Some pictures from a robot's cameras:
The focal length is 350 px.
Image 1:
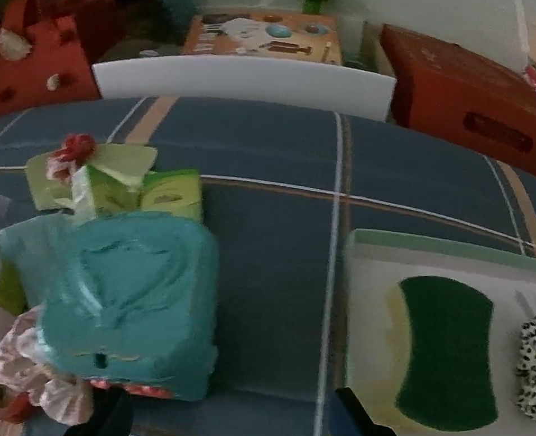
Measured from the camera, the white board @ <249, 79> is seventeen inches away.
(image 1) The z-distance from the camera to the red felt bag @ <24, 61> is sixteen inches.
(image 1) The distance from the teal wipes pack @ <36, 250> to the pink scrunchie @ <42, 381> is four inches.
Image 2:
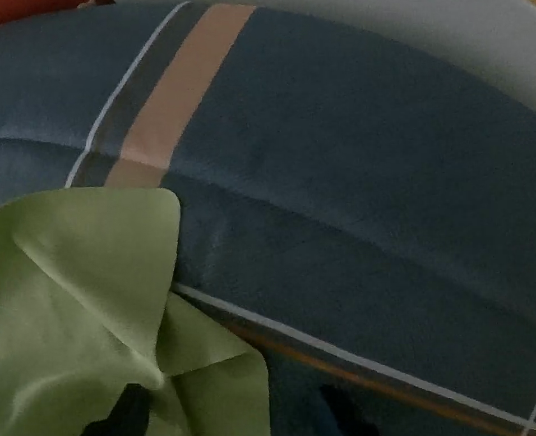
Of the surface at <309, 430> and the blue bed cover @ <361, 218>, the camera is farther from the blue bed cover @ <361, 218>.
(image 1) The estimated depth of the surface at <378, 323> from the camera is eight inches.
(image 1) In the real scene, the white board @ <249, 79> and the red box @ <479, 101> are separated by fourteen inches, point to point.
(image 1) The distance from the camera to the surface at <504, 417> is seven inches.
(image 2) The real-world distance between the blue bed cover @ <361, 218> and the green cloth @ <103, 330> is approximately four inches.
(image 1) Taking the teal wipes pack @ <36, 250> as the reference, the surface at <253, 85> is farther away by nine inches.
